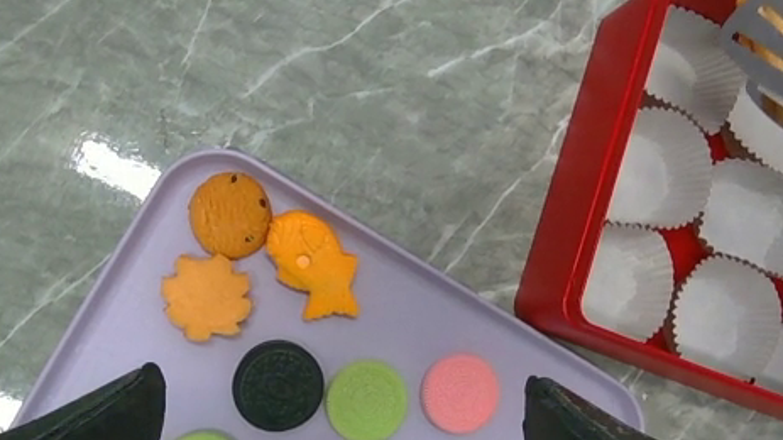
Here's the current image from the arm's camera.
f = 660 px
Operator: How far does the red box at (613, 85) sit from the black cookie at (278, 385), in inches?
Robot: 9.4 in.
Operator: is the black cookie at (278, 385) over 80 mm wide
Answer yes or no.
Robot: No.
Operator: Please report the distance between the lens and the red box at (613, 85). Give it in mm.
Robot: 353 mm.
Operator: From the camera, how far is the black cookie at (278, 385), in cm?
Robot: 33.3 cm.
